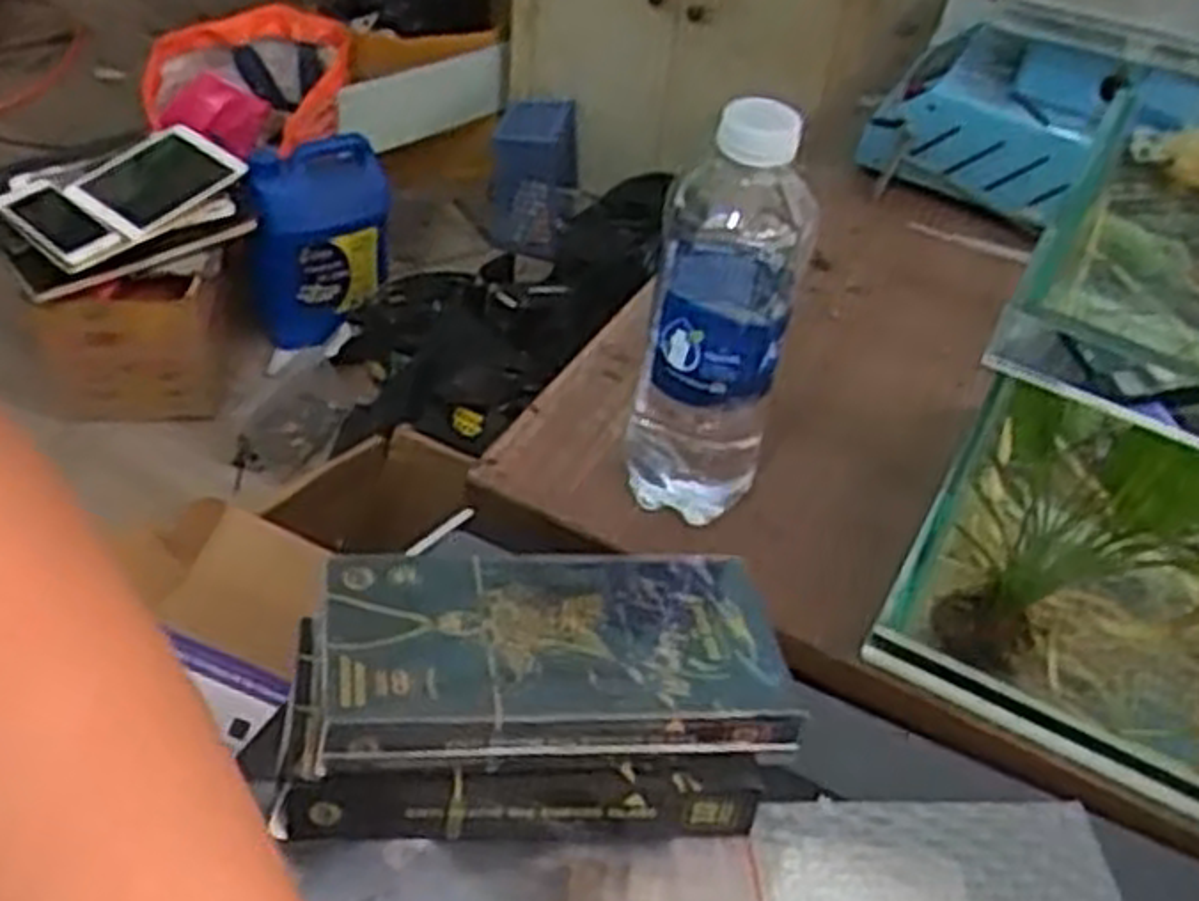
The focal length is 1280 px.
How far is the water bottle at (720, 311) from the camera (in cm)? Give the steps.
Opposite edges: (772, 99), (666, 510)
Physical size ≈ 19.1 cm
Size in the image = √((772 - 666)² + (510 - 99)²) = 424 px
Depth = focal length × physical size / size in the image = 1280 × 19.1 / 424 = 57.7 cm
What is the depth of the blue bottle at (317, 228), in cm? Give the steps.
Opposite edges: (316, 140), (323, 345)
Physical size ≈ 28.7 cm
Size in the image = √((323 - 316)² + (345 - 140)²) = 205 px
Depth = focal length × physical size / size in the image = 1280 × 28.7 / 205 = 179.2 cm
